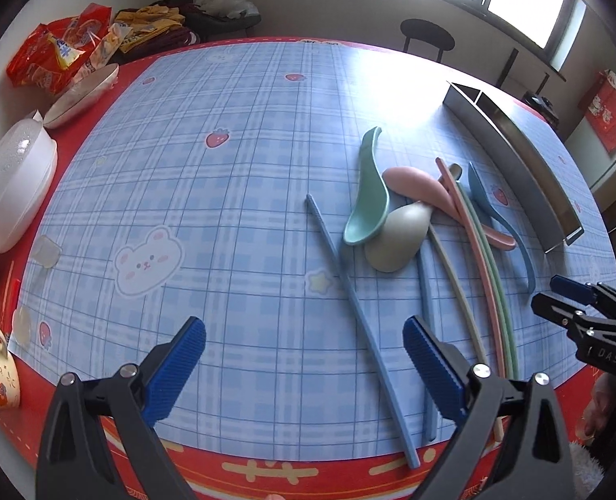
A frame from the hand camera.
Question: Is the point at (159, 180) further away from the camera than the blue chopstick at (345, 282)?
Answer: yep

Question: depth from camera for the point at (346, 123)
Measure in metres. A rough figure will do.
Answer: Depth: 0.25 metres.

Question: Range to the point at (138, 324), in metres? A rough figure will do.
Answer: That's 0.15 metres.

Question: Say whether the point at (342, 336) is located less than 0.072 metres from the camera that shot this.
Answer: nope

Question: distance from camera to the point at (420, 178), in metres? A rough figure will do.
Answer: 0.20 metres from the camera.

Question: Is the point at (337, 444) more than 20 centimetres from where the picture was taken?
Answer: nope

